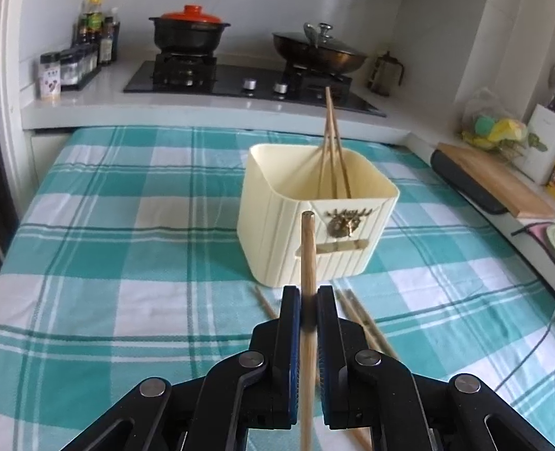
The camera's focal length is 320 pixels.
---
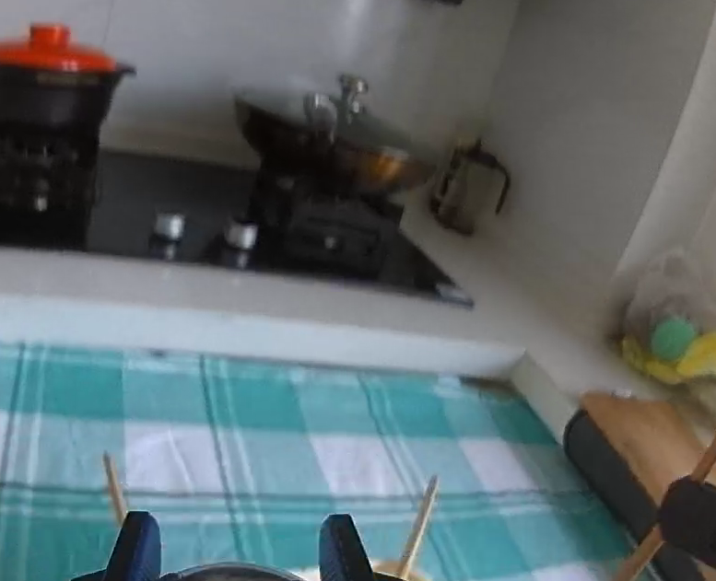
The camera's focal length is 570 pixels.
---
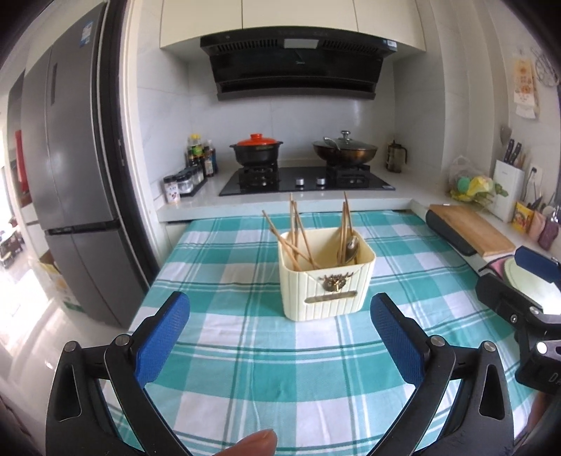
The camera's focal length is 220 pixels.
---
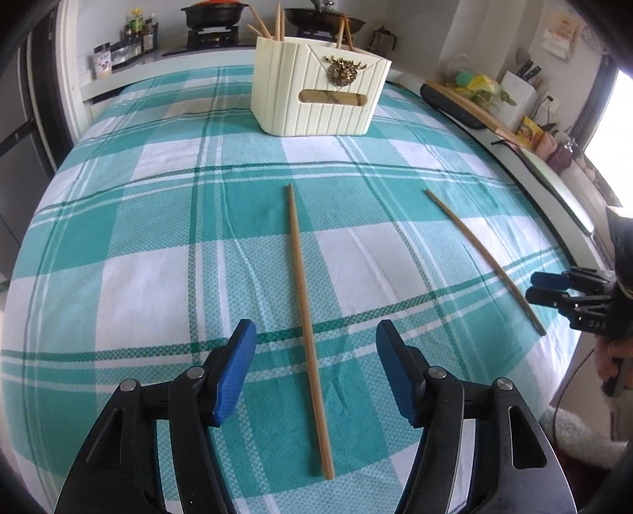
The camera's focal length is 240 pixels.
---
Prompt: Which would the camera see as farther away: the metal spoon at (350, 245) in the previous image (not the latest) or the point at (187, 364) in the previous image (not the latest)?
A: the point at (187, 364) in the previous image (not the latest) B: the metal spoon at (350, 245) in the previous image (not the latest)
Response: B

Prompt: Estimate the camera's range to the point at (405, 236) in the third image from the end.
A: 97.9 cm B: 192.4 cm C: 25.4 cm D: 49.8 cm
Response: A

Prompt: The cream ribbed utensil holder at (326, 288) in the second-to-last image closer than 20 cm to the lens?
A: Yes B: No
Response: B

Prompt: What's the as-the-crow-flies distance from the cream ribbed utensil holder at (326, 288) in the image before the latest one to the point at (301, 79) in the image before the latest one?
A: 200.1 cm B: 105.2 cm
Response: B

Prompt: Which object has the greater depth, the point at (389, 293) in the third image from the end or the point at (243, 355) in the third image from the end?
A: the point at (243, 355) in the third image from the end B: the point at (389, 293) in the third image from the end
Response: B

